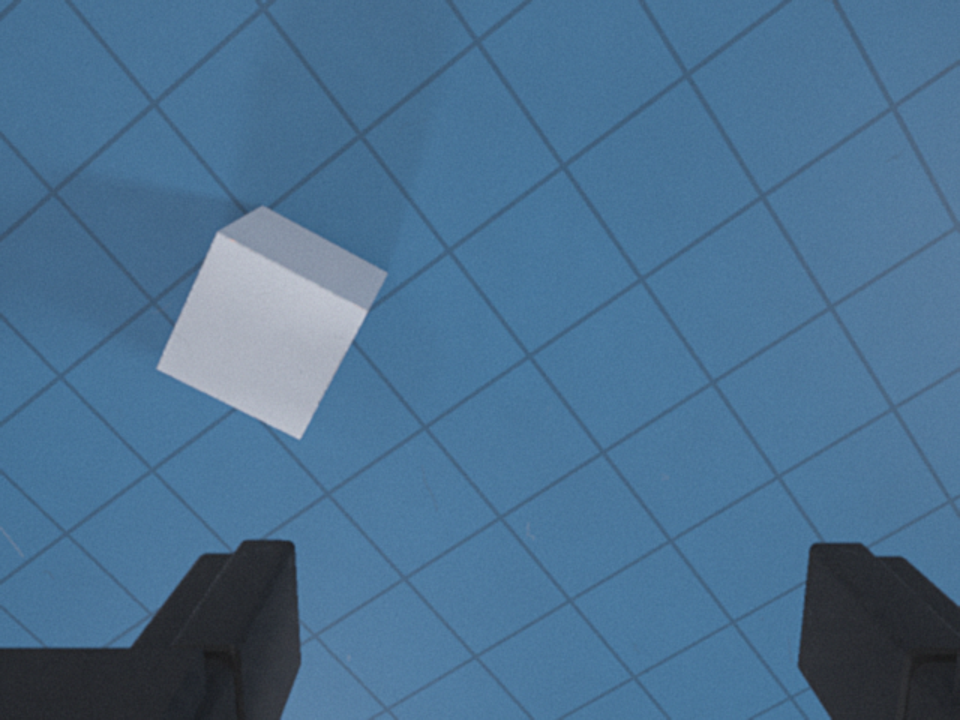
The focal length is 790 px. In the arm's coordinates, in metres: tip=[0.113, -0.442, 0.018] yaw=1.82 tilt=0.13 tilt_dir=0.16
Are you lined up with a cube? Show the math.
Cube: pixel (270, 318)
Spot straight below the gripper: (527, 389)
Gap right in the image ~ -0.053 m
Gap up in the image ~ 0.028 m
Image right, in the arm's axes = (cos(yaw), sin(yaw)) = (cos(1.82), sin(1.82)) = (-0.247, 0.969)
Image up, in the arm's axes = (-sin(yaw), cos(yaw)) = (-0.969, -0.247)
Move = gap right * image right + gap up * image up = -0.053 * (-0.247, 0.969) + 0.028 * (-0.969, -0.247) = (-0.014, -0.058) m
Target = tip + move = (0.113, -0.442) + (-0.014, -0.058) = (0.099, -0.500) m
Length of the move = sqrt((-0.014)**2 + (-0.058)**2) = 0.060 m
Lined up (within 0.02 m)? 0.060 >= 0.02, so no
